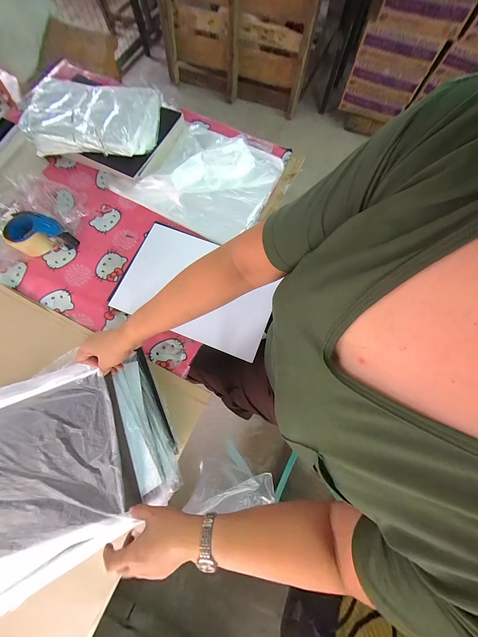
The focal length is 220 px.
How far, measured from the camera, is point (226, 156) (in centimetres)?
61.5

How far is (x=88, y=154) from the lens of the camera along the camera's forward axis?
60.0cm

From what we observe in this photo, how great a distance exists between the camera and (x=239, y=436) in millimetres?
1122

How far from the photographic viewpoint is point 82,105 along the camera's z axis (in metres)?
0.610

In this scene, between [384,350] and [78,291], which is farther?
[78,291]

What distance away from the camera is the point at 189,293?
340 mm

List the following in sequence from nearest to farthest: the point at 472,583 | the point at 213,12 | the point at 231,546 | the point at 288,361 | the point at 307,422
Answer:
the point at 472,583 → the point at 307,422 → the point at 288,361 → the point at 231,546 → the point at 213,12

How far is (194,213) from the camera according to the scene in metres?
0.614

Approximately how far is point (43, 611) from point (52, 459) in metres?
0.261

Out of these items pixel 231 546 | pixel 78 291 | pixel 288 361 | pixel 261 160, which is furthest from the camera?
pixel 261 160

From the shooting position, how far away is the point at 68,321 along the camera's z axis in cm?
54.3

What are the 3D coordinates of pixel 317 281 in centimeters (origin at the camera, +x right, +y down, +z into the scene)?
(8.0, -3.8, 22.8)

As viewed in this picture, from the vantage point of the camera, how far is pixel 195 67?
1.635 m

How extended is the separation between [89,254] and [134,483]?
544mm

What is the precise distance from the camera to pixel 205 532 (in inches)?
12.58

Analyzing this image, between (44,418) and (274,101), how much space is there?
2.285m

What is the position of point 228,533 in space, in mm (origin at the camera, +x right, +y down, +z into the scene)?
(-15, 308, 320)

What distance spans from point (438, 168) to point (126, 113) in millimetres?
741

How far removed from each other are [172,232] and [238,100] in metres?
1.622

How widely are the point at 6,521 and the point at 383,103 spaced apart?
7.839 ft

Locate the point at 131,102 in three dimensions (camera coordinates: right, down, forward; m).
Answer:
(-0.278, -0.557, 0.575)

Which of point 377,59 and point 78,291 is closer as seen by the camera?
point 78,291

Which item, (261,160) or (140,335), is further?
(261,160)
